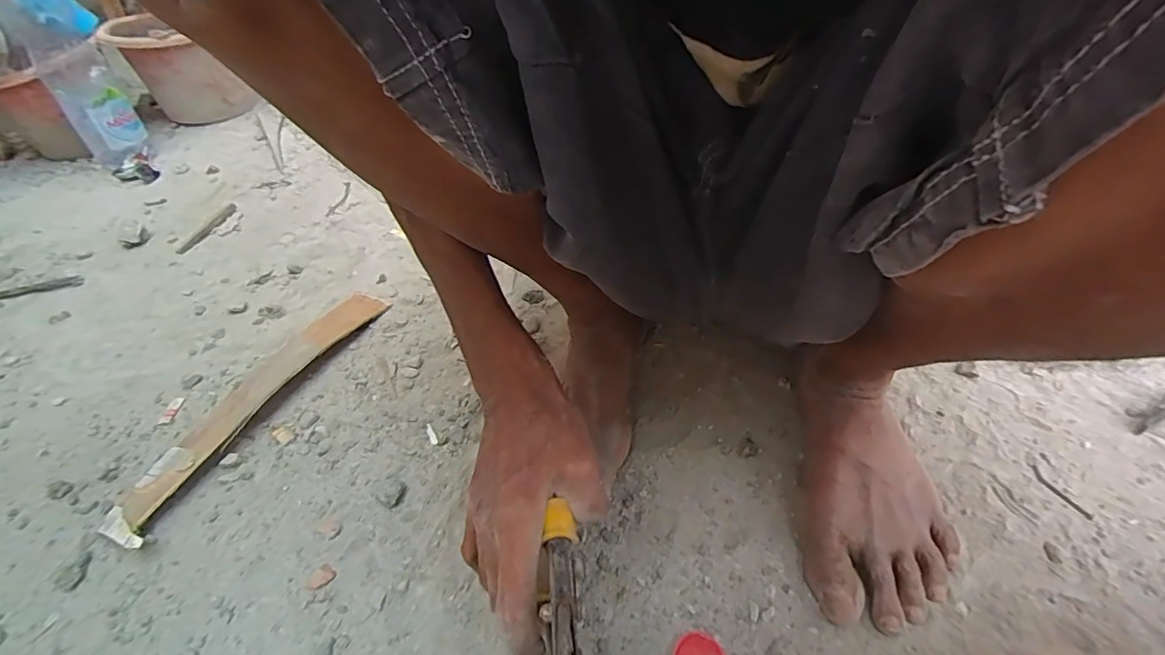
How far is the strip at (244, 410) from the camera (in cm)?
50.3
